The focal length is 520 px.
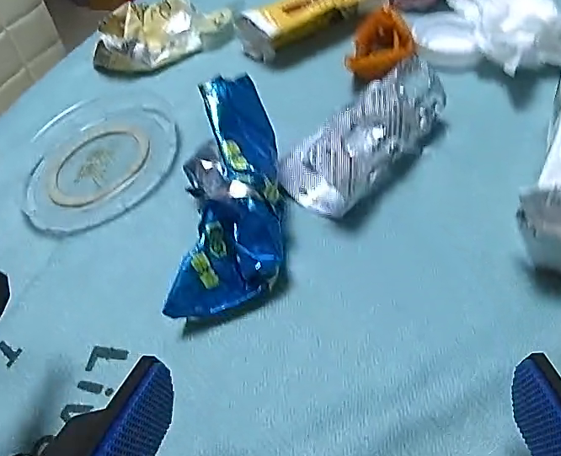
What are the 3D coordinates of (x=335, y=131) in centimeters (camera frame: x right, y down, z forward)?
(2.1, -3.7, 19.8)

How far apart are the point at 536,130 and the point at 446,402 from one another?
0.429ft

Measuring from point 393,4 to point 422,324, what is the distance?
0.688 ft

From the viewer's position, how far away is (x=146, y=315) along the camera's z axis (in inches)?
7.18

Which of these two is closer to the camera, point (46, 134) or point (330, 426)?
point (330, 426)

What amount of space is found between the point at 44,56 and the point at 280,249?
0.633 metres

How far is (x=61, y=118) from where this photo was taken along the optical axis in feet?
0.934

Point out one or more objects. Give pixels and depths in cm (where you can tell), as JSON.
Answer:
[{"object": "teal tablecloth", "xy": [394, 335], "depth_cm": 15.9}, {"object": "yellow packet", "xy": [318, 10], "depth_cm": 25.9}, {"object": "silver wrapper", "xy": [369, 141], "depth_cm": 18.9}, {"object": "gold wrapper", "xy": [150, 31], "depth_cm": 28.8}, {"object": "crumpled blue wrapper", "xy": [230, 217], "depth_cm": 17.5}, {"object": "round glass ashtray", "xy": [104, 170]}]

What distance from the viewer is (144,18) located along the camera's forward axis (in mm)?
289

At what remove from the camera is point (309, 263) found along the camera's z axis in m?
0.183

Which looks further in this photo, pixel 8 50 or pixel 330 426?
pixel 8 50

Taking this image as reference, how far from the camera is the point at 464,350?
0.149 metres

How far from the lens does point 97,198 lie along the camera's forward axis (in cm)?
22.9

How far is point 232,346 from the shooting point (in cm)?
16.8

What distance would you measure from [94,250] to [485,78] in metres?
0.197

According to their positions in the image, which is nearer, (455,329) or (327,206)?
(455,329)

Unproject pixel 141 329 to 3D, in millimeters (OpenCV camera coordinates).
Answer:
(-50, 36, 179)

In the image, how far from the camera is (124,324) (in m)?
0.182
